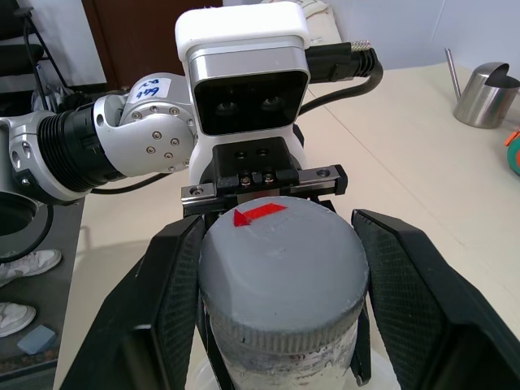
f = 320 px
**Question:** I'm curious how wide the grey lid is. Reply in plain English.
**Answer:** About 4.6 centimetres across.

**Question:** How far back from the lens is the grey lid? Reply in plain English.
**Answer:** 8.6 centimetres, roughly.

